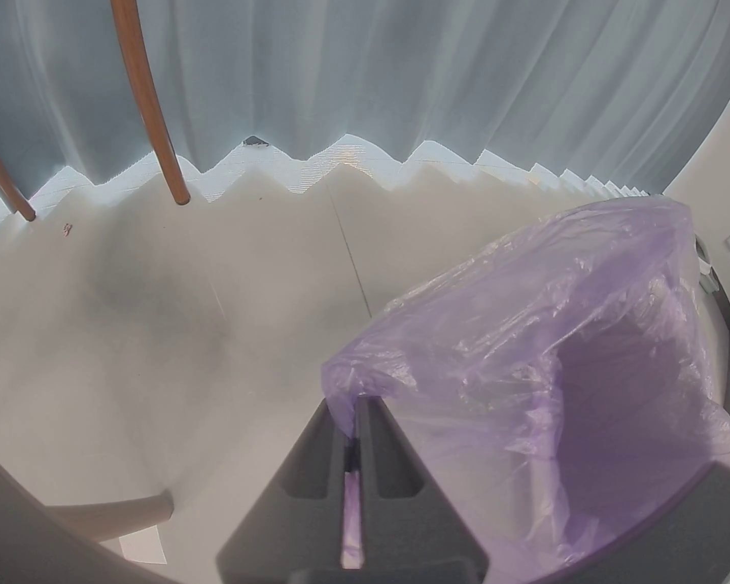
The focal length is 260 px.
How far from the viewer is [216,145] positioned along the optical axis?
348mm

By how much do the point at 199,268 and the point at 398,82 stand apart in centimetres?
45.1

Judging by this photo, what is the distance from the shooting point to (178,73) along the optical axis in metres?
0.219

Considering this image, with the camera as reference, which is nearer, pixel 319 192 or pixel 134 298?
pixel 134 298

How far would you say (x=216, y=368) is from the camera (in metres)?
0.270

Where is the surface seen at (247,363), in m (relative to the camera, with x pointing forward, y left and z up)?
(0.283, 0.133, -0.085)

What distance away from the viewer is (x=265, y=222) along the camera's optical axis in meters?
0.382

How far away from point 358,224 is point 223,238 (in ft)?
0.711

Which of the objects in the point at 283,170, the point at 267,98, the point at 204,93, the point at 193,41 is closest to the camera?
the point at 193,41

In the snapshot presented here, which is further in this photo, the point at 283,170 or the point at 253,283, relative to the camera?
the point at 283,170

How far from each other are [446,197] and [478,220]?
0.086m

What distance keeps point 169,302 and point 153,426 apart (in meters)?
0.154

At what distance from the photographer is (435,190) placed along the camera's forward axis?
1.774ft

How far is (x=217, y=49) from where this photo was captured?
235 millimetres

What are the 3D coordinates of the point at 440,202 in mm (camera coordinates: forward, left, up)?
(521, -161, 184)

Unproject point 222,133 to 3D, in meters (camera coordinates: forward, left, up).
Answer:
(0.343, 0.232, 0.255)

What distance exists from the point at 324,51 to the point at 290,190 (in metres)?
0.233

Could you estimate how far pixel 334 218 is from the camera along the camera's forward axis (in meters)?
0.419

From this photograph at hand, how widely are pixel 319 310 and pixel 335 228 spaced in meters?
0.145

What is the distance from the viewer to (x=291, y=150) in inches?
15.89

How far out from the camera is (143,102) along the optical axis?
0.196 m

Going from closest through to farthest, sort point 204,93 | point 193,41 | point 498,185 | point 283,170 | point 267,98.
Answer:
point 193,41
point 204,93
point 267,98
point 283,170
point 498,185

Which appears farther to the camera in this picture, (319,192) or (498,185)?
(498,185)
